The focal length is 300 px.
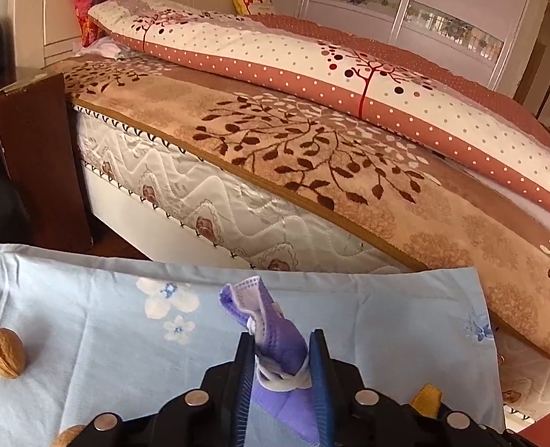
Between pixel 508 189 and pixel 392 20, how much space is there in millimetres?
2193

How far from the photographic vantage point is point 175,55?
0.655 metres

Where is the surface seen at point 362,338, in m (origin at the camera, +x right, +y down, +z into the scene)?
(0.068, 0.089, 0.218)

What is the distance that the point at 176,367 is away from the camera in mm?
178

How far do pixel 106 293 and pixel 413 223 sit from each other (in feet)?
1.101

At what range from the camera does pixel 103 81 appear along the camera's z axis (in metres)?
0.588

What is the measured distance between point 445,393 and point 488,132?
1.471 feet

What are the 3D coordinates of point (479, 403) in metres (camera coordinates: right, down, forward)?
(0.170, 0.142, 0.175)

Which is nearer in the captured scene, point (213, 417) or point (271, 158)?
point (213, 417)

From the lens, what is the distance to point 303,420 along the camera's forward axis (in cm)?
12.5

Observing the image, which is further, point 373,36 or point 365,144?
point 373,36

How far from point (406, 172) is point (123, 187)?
56.4 centimetres

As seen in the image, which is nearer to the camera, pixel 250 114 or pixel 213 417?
pixel 213 417

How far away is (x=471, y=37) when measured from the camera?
1.619m

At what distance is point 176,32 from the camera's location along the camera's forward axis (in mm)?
637

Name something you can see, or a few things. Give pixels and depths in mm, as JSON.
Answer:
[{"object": "peel", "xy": [426, 396], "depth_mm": 179}, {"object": "wooden panel", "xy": [34, 159], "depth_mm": 515}, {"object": "light blue cloth", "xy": [108, 347], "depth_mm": 175}, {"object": "brown patterned blanket", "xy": [330, 169], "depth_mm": 394}, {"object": "purple face mask", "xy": [276, 347], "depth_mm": 113}]

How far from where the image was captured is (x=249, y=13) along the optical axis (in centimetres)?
142.5

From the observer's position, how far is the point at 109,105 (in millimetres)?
509
